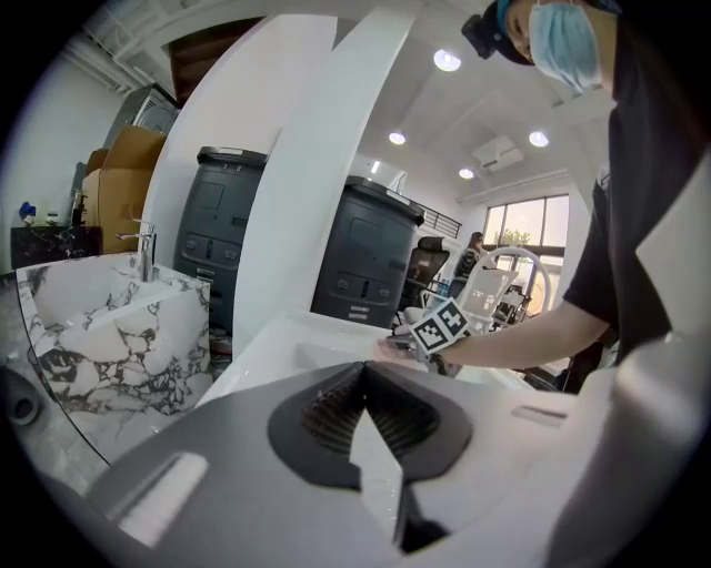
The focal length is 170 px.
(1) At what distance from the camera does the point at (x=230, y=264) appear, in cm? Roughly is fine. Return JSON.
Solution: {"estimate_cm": 67}
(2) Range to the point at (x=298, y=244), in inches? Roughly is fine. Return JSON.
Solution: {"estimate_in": 17}
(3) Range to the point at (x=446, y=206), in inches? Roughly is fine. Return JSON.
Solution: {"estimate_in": 220}
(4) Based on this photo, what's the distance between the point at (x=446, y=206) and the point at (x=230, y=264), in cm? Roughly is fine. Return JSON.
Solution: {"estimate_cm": 687}
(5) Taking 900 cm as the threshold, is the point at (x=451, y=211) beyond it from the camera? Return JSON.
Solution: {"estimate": false}
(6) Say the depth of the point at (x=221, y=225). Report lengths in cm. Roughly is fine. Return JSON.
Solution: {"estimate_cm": 62}
